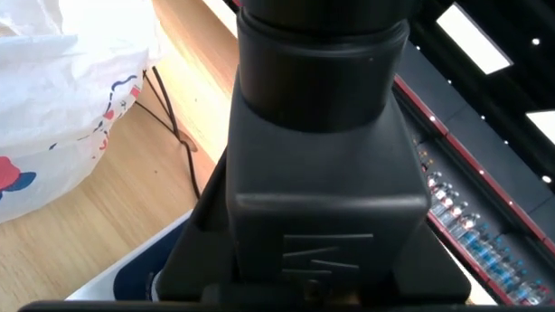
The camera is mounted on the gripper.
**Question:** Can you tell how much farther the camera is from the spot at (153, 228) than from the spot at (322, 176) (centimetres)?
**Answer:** 17.0 cm

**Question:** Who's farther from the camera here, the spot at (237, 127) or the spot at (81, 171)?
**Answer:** The spot at (81, 171)

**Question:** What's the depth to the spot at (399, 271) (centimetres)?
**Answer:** 7.2 cm

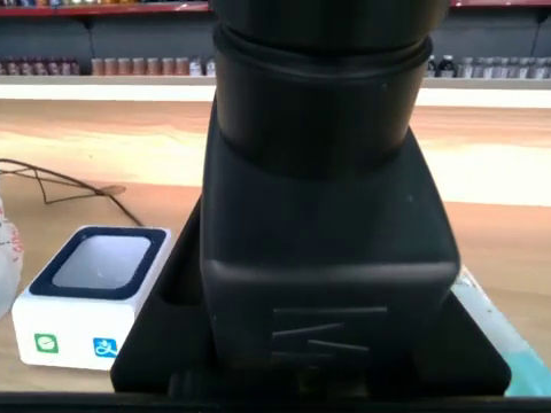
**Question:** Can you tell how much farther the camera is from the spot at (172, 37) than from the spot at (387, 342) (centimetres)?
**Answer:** 168.8 cm

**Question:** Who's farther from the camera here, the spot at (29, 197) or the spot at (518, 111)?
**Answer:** The spot at (29, 197)

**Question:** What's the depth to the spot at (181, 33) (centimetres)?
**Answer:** 174.7 cm

